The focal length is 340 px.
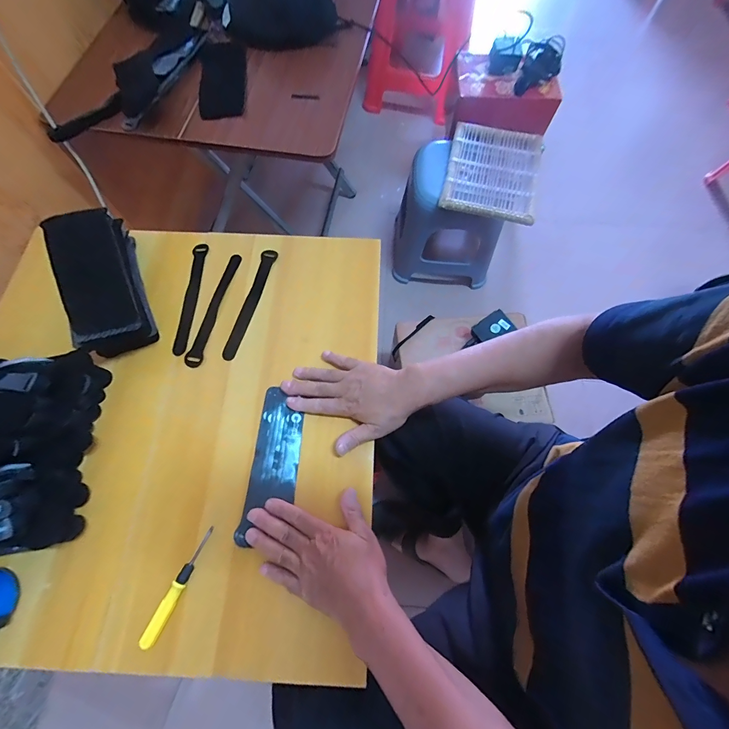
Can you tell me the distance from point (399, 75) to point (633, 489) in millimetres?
1563

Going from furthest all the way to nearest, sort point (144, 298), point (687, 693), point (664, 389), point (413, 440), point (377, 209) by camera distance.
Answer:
point (377, 209) → point (413, 440) → point (144, 298) → point (664, 389) → point (687, 693)

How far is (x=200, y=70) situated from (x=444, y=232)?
64.6cm

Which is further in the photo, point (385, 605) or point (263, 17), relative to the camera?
point (263, 17)

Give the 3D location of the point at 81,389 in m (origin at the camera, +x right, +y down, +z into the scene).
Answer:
(-0.368, 0.032, 0.443)

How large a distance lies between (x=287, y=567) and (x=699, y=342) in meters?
0.435

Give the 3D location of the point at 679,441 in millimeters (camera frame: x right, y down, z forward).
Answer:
(211, 52, 228)

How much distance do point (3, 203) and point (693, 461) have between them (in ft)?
3.203

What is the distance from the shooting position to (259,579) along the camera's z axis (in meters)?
0.403

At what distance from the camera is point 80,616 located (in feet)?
1.264

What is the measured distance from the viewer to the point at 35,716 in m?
0.741

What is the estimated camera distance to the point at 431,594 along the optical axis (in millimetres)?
763

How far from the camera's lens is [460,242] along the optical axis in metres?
0.970

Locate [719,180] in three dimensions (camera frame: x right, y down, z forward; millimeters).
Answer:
(1237, -639, 1185)

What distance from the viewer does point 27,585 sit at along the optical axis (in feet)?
1.319

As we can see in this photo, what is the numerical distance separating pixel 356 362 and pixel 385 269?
0.696 meters

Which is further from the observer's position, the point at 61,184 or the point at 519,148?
the point at 519,148

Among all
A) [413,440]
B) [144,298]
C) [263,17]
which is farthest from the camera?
[263,17]

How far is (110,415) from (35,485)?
0.120m

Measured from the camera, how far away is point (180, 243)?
1.872ft

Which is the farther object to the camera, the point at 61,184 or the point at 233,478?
the point at 61,184

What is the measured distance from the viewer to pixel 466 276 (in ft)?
3.549

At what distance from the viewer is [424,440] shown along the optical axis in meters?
0.590
